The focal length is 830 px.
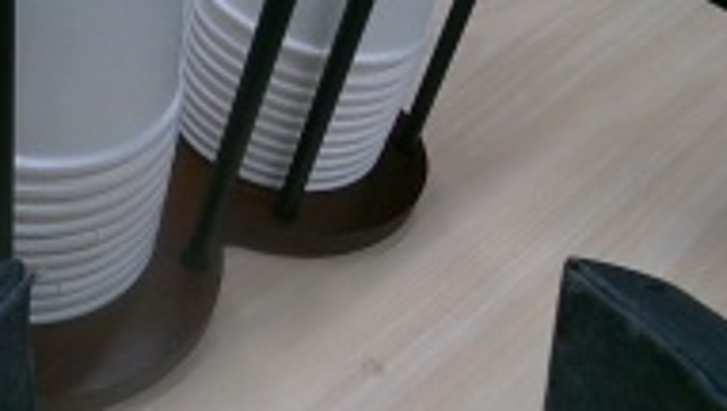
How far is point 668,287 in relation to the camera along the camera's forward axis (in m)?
0.100

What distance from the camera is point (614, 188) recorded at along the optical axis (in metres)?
0.347

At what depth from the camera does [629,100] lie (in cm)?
40.4

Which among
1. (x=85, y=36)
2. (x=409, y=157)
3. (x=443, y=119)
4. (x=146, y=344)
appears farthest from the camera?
(x=443, y=119)

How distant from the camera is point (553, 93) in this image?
1.280 ft

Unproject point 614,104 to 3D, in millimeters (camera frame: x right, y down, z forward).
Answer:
(109, -44, 398)

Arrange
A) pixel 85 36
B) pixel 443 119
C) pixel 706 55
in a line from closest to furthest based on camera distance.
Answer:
pixel 85 36 < pixel 443 119 < pixel 706 55

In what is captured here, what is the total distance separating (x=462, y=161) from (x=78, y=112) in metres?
0.191

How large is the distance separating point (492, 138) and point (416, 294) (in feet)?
0.339

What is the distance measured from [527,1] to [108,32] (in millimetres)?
331

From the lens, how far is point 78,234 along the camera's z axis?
17.9cm

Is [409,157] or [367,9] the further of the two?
[409,157]

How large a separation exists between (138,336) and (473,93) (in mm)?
209

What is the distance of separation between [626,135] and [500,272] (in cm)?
12.5

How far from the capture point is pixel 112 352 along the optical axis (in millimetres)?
197

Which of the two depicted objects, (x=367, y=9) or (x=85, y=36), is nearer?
(x=85, y=36)

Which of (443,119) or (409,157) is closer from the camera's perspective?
(409,157)

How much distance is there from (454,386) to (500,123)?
0.145 m

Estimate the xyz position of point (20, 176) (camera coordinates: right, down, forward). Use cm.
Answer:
(-7.1, -0.6, 16.2)

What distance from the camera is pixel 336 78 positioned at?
0.222 meters

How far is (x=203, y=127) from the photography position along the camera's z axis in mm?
256

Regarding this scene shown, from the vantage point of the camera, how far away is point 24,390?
0.095 meters

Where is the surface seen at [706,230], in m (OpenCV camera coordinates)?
(0.128, 0.010, 0.344)
